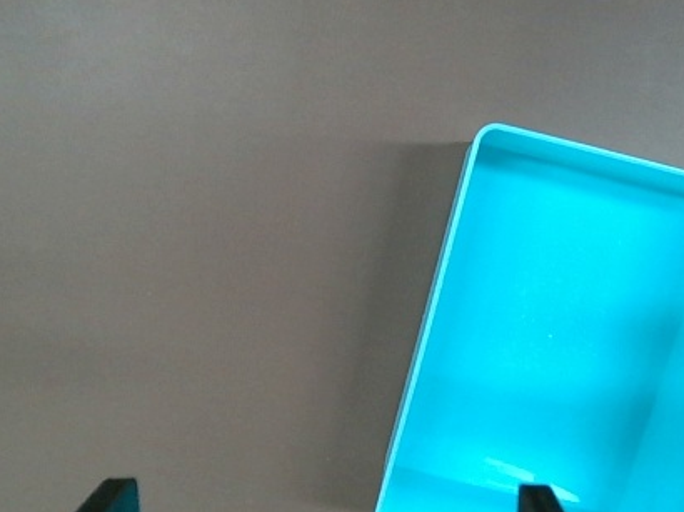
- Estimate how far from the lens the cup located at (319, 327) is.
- I don't see any cup in this image.
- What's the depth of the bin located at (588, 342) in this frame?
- Approx. 56 centimetres
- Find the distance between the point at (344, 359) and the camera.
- Approx. 57 centimetres
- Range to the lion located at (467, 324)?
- The camera can't see the lion from here.
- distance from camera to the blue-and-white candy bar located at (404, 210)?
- I can't see the blue-and-white candy bar here.
